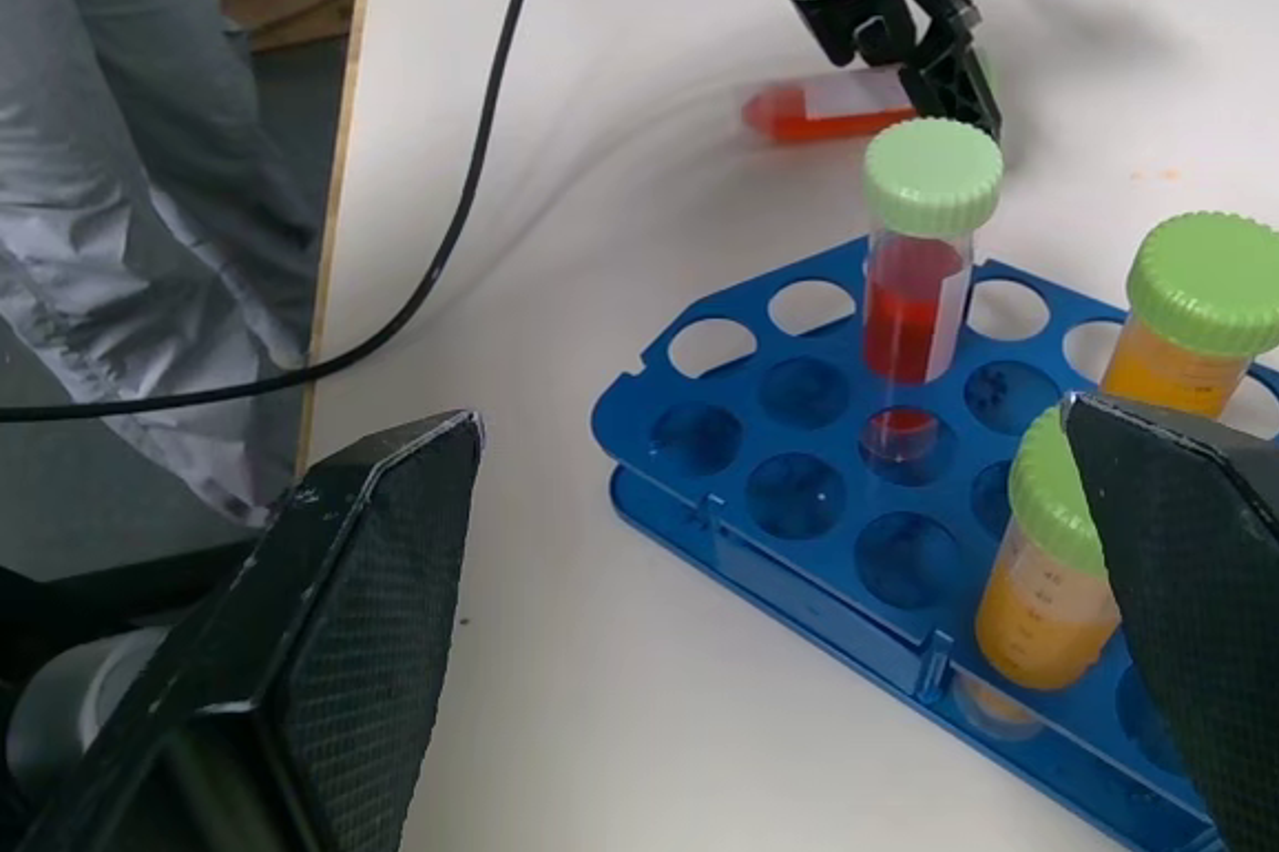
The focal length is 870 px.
Looking at the pale green cap @ x=932, y=169 and the blue rack @ x=744, y=470, the one further back is the blue rack.
To grasp the pale green cap @ x=932, y=169, the gripper must open about 1.3 in.
From the pale green cap @ x=932, y=169 to the blue rack @ x=744, y=470 it is 3.8 in.
